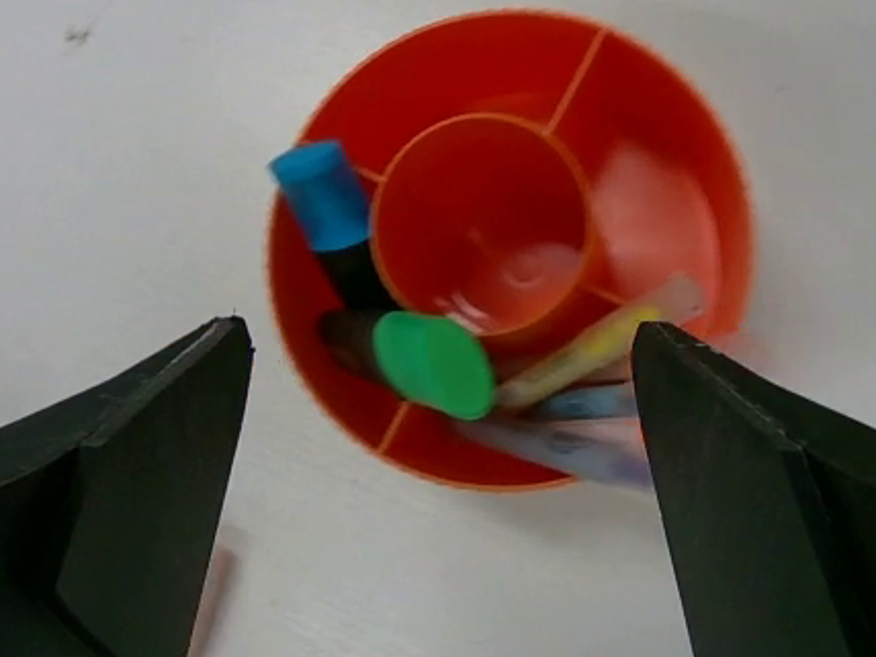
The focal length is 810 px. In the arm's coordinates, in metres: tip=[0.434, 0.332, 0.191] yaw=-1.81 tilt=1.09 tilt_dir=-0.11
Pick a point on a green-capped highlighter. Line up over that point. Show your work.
Green-capped highlighter: at (434, 363)
Where the gripper would land: (490, 355)
Gap right in the image ~ -0.013 m
Gap up in the image ~ -0.001 m
Image right, in the arm's axes = (cos(yaw), sin(yaw)) = (cos(-1.81), sin(-1.81)) = (-0.237, -0.972)
Image up, in the arm's axes = (-sin(yaw), cos(yaw)) = (0.972, -0.237)
Move = gap right * image right + gap up * image up = -0.013 * (-0.237, -0.972) + (-0.001) * (0.972, -0.237) = (0.002, 0.013) m
Goal = tip + move = (0.434, 0.332) + (0.002, 0.013) = (0.436, 0.345) m
Distance to move = sqrt(0.002**2 + 0.013**2) = 0.013 m
Lined up to begin with (within 0.02 m)? 0.013 < 0.02, so yes
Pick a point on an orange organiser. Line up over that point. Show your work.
Orange organiser: at (690, 148)
Where the gripper would land: (490, 355)
Gap right in the image ~ 0.055 m
Gap up in the image ~ 0.072 m
Image right, in the arm's axes = (cos(yaw), sin(yaw)) = (cos(-1.81), sin(-1.81)) = (-0.237, -0.972)
Image up, in the arm's axes = (-sin(yaw), cos(yaw)) = (0.972, -0.237)
Move = gap right * image right + gap up * image up = 0.055 * (-0.237, -0.972) + 0.072 * (0.972, -0.237) = (0.057, -0.071) m
Goal = tip + move = (0.434, 0.332) + (0.057, -0.071) = (0.491, 0.261) m
Distance to move = sqrt(0.057**2 + (-0.071)**2) = 0.091 m
Lined up to begin with (within 0.02 m)? 0.091 >= 0.02, so no
